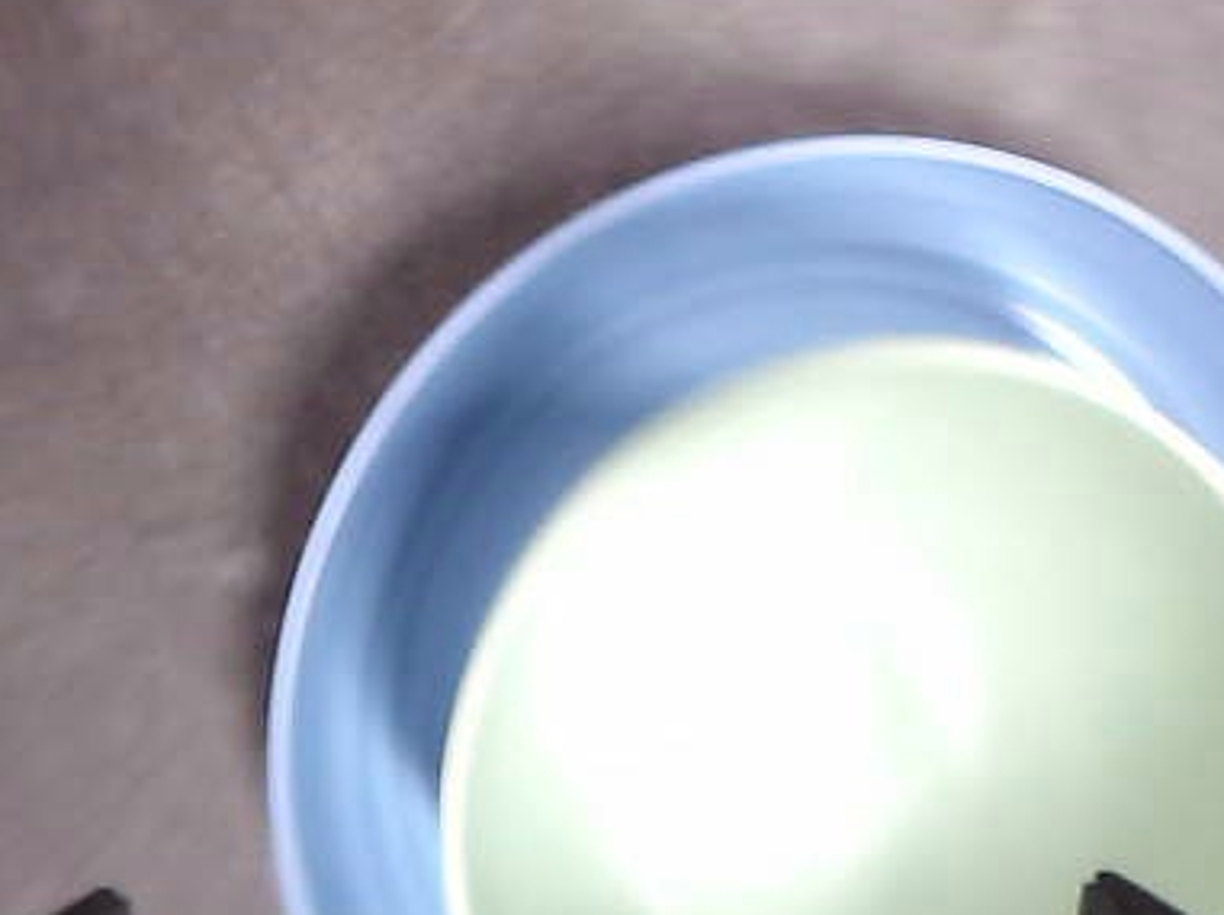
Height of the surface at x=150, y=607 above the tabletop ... 0 cm
